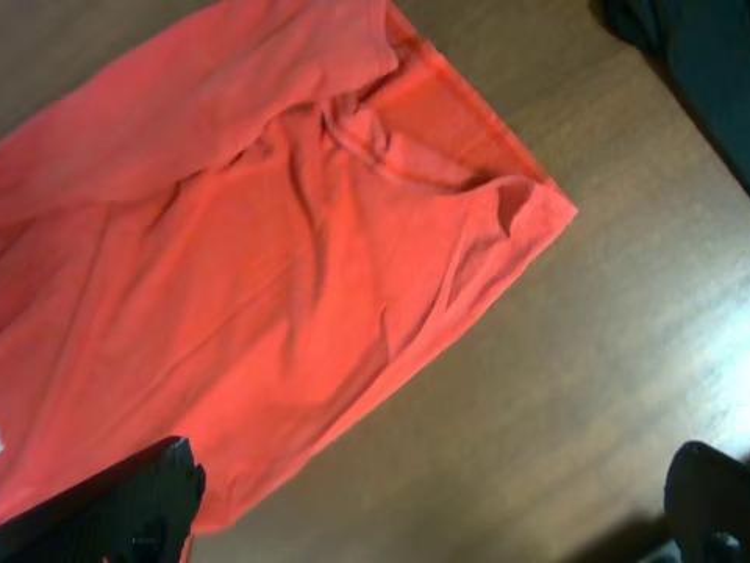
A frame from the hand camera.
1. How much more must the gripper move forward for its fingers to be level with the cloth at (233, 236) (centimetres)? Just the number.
33.1
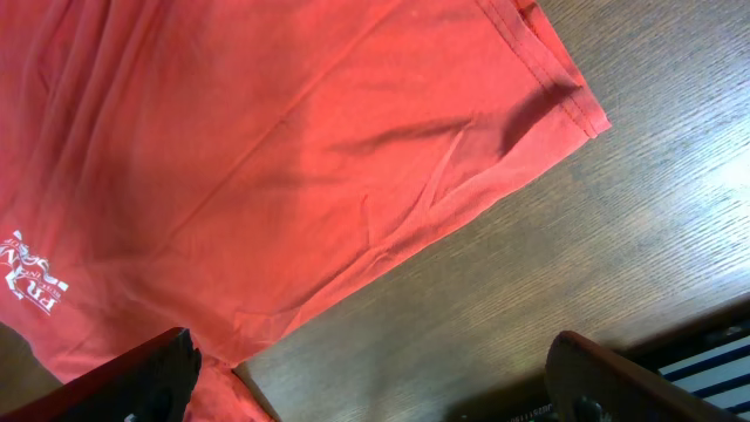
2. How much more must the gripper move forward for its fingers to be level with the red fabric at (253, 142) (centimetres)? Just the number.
23.5
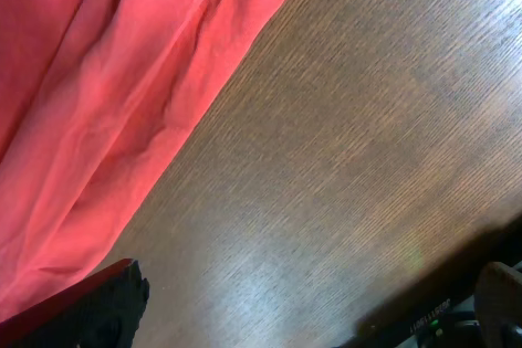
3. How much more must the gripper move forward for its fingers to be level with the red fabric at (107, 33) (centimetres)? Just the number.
11.9
